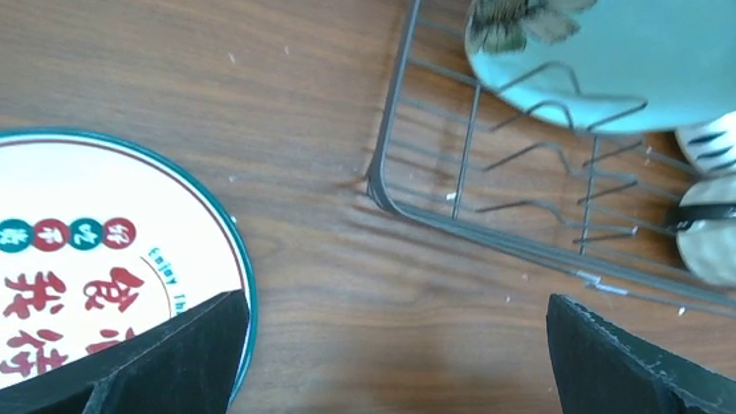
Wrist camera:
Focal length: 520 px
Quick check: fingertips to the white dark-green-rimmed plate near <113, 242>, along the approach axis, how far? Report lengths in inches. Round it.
roughly 4 in
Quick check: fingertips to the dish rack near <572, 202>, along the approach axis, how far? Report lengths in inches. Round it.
roughly 8 in
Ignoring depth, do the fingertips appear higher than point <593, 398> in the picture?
yes
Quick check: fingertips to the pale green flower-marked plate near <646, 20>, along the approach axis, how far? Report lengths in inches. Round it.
roughly 8 in
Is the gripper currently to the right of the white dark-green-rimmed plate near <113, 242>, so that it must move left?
yes
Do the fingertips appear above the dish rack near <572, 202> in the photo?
no
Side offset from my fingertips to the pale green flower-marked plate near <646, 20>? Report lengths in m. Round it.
right: 0.14 m
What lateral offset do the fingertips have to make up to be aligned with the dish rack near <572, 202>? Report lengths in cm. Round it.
right: 13 cm
